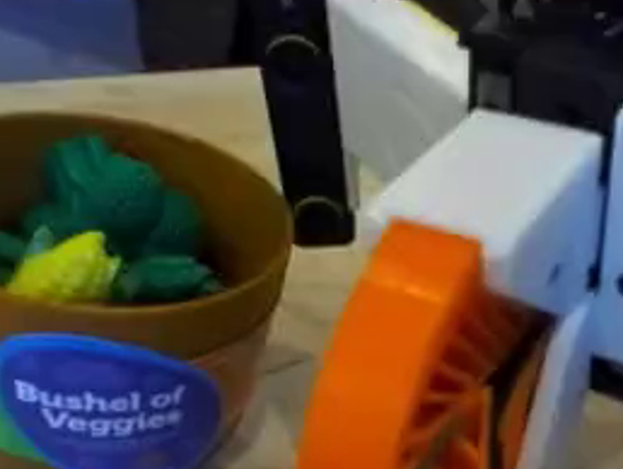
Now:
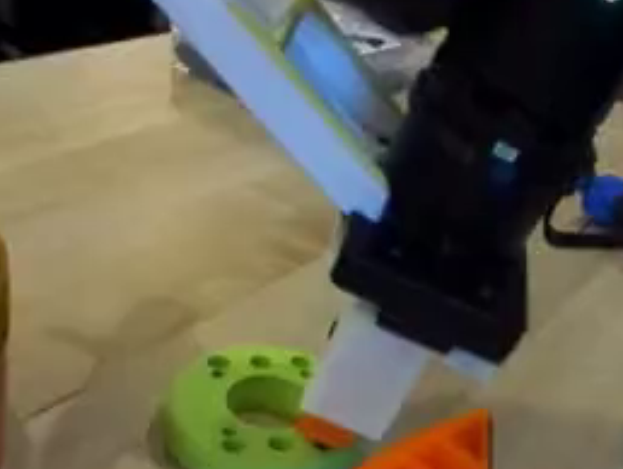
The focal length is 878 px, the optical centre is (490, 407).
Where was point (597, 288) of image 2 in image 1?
out of view
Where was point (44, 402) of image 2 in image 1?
[280, 363]
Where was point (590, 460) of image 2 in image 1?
out of view
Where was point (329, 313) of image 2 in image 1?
hidden
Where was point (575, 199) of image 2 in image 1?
out of view
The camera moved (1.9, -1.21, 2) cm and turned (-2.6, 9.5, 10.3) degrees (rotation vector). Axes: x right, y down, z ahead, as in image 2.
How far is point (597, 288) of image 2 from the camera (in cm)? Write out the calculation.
Match in image 1: out of view, so can't triangulate
Estimated depth ≈ 60.3 cm
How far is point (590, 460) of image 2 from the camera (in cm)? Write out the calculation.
Match in image 1: out of view, so can't triangulate
Estimated depth ≈ 45.2 cm
